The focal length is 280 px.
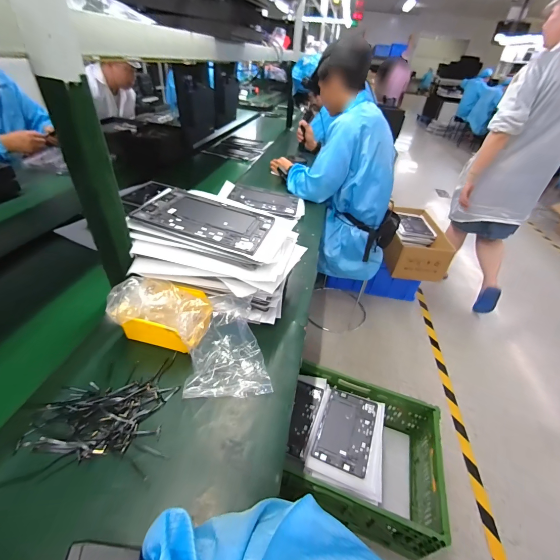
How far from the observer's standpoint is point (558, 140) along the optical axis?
4.155 feet

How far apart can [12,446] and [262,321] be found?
0.397 meters

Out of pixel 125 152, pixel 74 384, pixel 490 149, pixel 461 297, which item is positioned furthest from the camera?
pixel 461 297

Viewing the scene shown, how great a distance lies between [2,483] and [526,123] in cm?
195.4

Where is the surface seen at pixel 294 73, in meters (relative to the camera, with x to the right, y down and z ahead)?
(0.089, -1.233, 1.692)

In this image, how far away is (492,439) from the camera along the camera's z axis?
1.108m

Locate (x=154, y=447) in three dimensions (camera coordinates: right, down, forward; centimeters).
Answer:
(-17.5, 23.3, 39.5)

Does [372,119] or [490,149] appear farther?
[490,149]

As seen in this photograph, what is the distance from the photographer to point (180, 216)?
588 millimetres

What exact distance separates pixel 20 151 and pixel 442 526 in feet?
6.212

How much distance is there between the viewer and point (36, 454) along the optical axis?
369 millimetres

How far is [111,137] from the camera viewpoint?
3.715ft

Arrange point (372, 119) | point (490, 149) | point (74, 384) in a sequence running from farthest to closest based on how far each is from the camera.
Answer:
point (490, 149) → point (372, 119) → point (74, 384)

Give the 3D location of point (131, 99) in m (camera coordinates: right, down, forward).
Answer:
(-0.954, -1.158, 1.825)

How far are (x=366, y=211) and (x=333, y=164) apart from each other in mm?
236

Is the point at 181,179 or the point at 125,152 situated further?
the point at 181,179

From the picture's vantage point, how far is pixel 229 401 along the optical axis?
0.452m

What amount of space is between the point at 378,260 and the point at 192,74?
1.189 m

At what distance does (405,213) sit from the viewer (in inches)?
70.80

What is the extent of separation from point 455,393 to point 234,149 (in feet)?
5.479

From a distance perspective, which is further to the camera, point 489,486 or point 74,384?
point 489,486

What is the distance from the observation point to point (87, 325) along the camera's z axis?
0.559m

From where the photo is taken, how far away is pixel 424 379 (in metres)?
1.351
